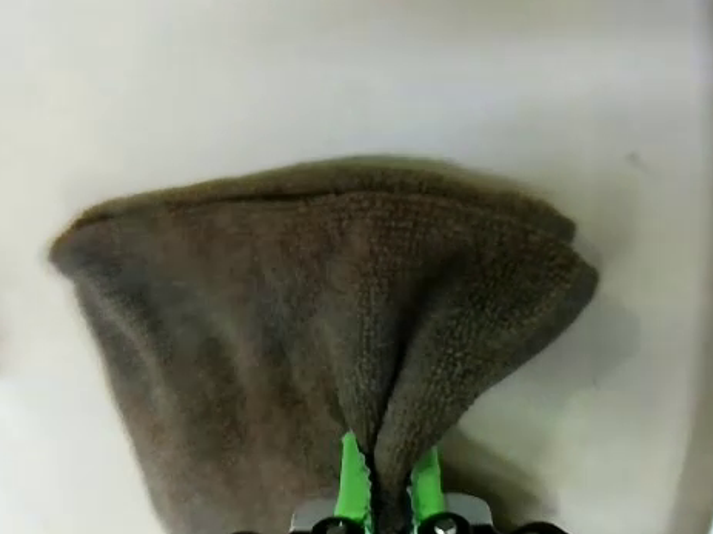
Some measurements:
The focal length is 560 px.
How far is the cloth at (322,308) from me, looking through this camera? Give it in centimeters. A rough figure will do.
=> ~15 cm
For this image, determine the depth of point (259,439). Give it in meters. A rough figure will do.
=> ~0.17 m
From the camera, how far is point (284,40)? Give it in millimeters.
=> ~137 mm
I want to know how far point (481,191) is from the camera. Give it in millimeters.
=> ~136 mm
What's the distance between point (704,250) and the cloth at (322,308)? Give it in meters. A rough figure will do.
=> ~0.10 m
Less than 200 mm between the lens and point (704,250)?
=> yep
